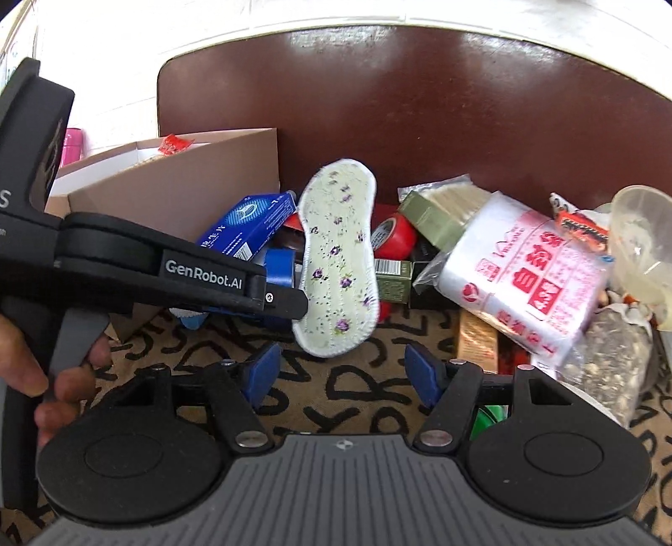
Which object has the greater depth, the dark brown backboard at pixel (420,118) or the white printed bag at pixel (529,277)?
the dark brown backboard
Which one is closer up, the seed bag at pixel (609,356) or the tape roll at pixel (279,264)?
the seed bag
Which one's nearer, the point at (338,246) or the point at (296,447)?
the point at (296,447)
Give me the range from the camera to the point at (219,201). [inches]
10.7 inches
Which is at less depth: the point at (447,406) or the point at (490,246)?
the point at (447,406)
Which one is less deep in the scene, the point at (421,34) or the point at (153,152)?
the point at (421,34)
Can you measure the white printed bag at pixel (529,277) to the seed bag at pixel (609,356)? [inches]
2.7 inches
